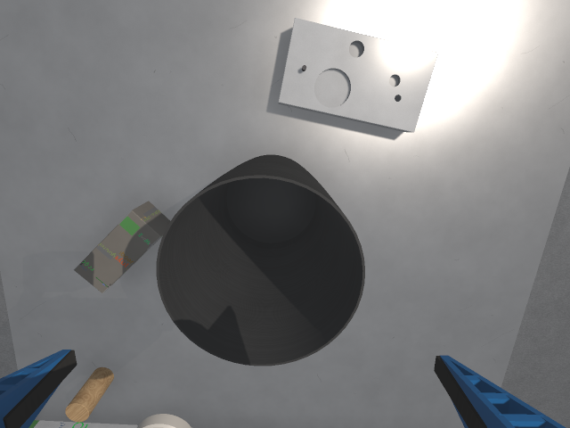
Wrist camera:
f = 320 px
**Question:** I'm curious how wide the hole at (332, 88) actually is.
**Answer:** Approximately 3.9 centimetres

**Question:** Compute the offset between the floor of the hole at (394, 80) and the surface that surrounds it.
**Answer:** Approximately 0.7 centimetres

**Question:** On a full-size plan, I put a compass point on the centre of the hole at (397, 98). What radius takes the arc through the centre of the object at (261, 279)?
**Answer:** Approximately 18.0 centimetres

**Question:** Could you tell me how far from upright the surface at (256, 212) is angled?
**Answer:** Approximately 90°

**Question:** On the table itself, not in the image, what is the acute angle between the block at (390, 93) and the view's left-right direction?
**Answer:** Approximately 12°

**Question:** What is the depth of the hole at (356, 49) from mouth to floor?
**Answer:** Approximately 0.9 centimetres

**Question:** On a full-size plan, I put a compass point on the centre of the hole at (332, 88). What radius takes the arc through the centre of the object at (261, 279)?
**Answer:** Approximately 14.4 centimetres

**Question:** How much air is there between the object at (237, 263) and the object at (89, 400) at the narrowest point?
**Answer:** Approximately 28.3 centimetres

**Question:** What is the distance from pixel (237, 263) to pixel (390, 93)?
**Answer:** Approximately 24.0 centimetres

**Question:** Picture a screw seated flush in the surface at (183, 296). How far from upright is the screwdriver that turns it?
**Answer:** Approximately 90°

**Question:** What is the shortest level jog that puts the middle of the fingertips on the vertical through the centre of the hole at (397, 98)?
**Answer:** Approximately 16.3 centimetres

